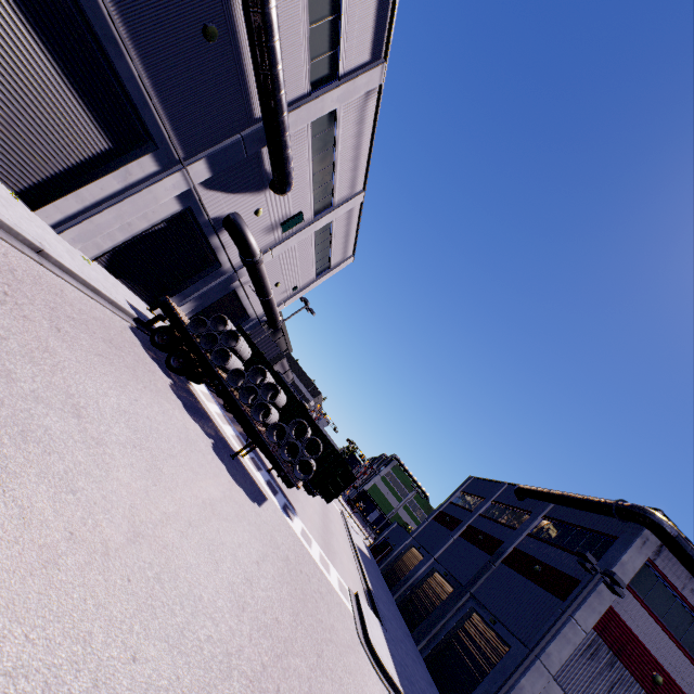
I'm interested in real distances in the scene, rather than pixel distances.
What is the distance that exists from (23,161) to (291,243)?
44.2 ft

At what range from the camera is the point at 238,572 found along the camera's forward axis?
7.58m

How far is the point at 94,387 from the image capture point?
7391 millimetres

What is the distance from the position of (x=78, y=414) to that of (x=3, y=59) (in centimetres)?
891

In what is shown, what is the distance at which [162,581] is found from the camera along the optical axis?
5.14m

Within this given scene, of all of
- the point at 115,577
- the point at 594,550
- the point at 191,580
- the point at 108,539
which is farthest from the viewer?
the point at 594,550

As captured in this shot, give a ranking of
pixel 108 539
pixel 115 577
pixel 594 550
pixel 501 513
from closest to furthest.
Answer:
1. pixel 115 577
2. pixel 108 539
3. pixel 594 550
4. pixel 501 513

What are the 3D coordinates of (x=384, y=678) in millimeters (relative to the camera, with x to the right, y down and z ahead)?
(1284, 11374, 11914)

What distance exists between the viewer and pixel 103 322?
10867mm

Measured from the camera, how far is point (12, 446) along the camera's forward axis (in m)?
4.34

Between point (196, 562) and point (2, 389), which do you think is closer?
point (2, 389)

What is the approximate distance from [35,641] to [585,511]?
26977 millimetres

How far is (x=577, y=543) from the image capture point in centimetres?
2112

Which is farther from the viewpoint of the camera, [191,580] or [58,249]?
[58,249]

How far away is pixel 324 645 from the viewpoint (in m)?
9.23

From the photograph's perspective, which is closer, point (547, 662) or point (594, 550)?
point (547, 662)

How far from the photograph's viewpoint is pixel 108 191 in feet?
39.5

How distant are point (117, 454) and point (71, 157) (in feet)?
32.6

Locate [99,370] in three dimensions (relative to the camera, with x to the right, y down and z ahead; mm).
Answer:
(-5841, 550, 8180)

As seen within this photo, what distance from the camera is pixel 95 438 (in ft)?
20.1

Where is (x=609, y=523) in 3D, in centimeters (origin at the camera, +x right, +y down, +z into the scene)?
(1555, 1042, 2052)

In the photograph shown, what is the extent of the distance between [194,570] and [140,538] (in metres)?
1.32

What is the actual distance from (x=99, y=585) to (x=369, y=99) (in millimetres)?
19819
